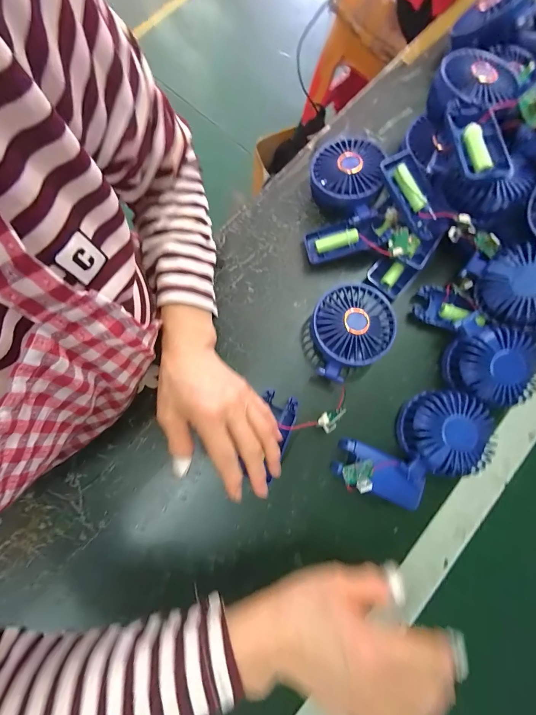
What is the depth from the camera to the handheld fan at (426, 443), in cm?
30.4
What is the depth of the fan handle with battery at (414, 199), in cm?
32.6
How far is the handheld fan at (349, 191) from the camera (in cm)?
35.6
